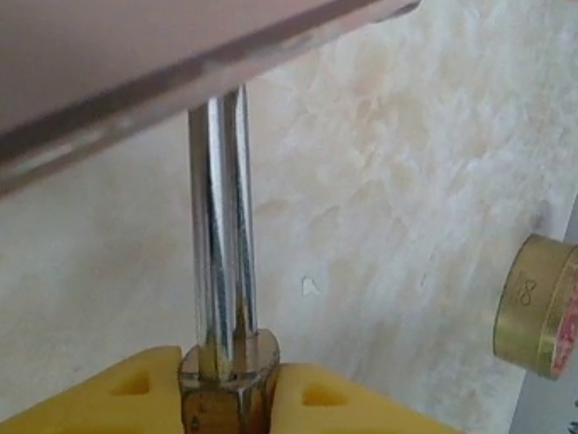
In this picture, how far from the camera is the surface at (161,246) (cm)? ~17.3 cm
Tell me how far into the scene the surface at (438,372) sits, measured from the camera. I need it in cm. ~40.6 cm
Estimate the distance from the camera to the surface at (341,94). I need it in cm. ~22.7 cm
